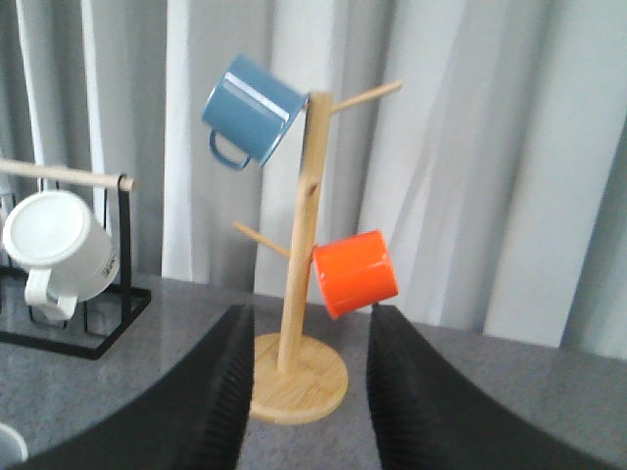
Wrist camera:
- Find the distance between the spot at (217, 330) and the camera.
- That's 9.7 cm.
- Estimate how far from the lens the spot at (401, 364) is.
- Looks like 9.0 cm.
- Which is further into the scene, the spot at (414, 194) or the spot at (141, 203)?
- The spot at (141, 203) is further away.
